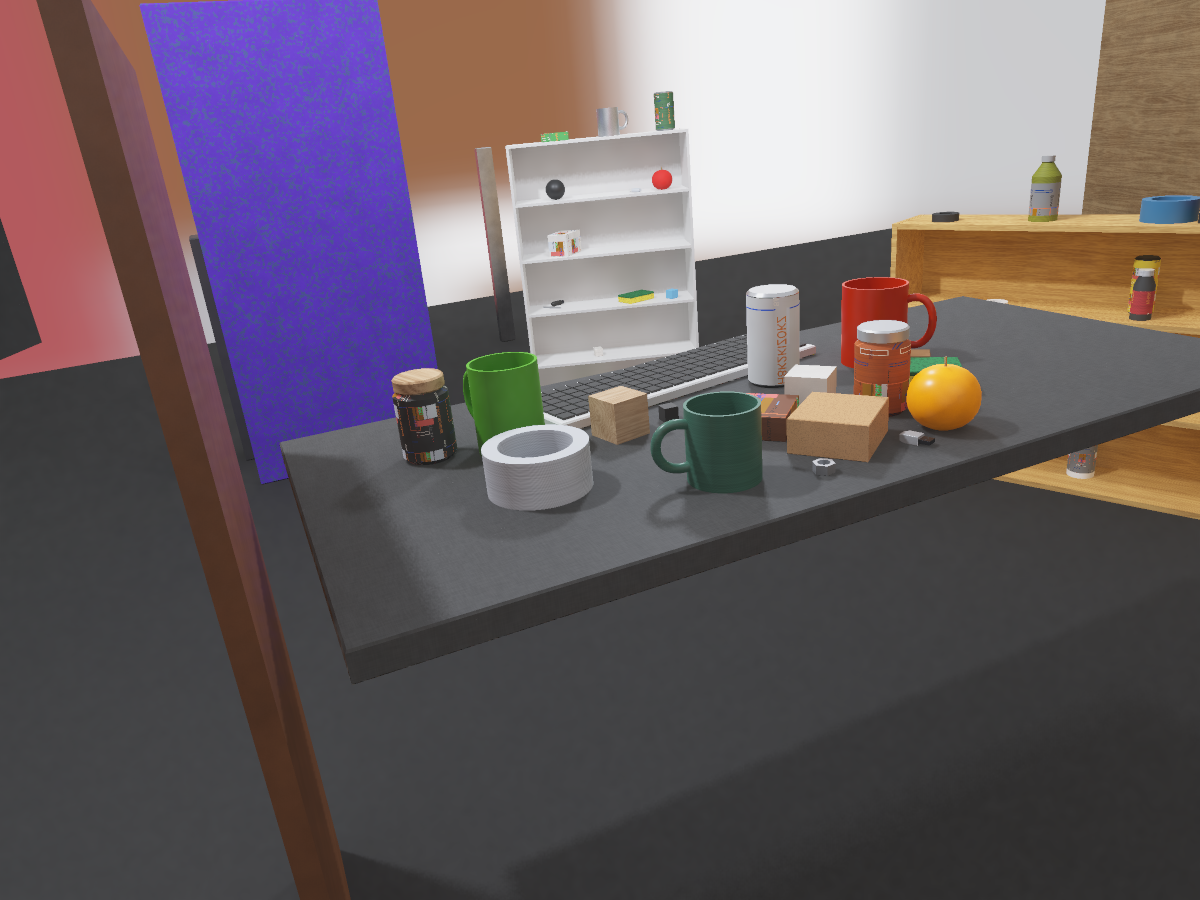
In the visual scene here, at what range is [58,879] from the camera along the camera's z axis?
4.224ft

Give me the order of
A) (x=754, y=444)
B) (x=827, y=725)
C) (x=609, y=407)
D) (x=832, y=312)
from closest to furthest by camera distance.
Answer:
(x=754, y=444) < (x=609, y=407) < (x=827, y=725) < (x=832, y=312)

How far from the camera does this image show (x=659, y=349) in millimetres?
3115

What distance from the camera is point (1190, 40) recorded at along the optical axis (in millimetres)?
4368

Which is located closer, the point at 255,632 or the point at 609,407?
the point at 255,632

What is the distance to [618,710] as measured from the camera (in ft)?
5.049

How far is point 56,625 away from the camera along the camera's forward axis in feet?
6.592

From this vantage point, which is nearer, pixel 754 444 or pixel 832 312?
pixel 754 444

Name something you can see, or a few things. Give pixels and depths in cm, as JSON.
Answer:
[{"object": "nut", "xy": [823, 467], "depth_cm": 81.9}, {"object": "mug", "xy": [503, 393], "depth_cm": 90.7}]

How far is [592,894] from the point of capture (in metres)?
1.178

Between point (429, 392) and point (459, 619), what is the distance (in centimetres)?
34.3

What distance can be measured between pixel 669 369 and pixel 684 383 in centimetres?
6.3

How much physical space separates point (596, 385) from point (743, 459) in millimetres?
358

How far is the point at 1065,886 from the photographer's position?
3.687ft

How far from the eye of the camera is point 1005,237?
224.9 centimetres

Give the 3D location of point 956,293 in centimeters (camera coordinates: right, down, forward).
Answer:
(100.1, -44.0, 238.3)

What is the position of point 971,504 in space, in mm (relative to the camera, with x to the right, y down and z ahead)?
(951, 139, 2171)

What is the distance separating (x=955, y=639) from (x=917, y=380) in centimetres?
94.5
